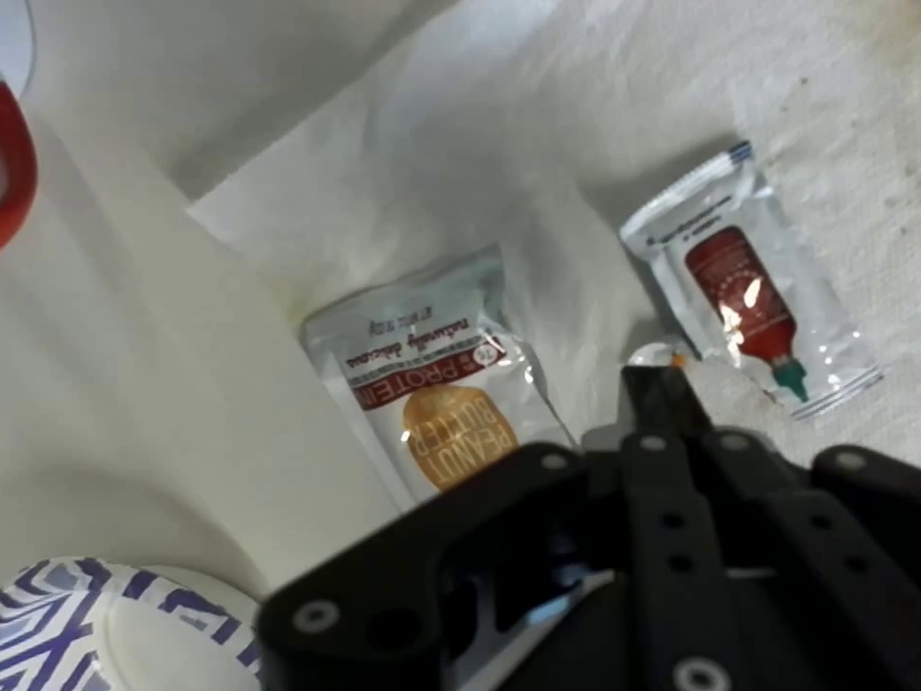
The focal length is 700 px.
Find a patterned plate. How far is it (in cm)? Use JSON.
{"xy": [41, 644], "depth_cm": 28.0}
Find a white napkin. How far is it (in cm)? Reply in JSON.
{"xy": [544, 107], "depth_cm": 17.8}
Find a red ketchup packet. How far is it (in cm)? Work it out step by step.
Pixel: (744, 286)
Opposite edges: (685, 334), (810, 261)
Apparent span = √((810 - 685)² + (334 - 261)²) = 145 px
Physical span ≈ 3.6 cm
Depth = focal length × physical span / apparent span = 700 × 3.6 / 145 = 17.4 cm
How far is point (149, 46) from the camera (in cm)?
19.8
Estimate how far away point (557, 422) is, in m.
0.208
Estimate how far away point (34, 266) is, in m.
0.239
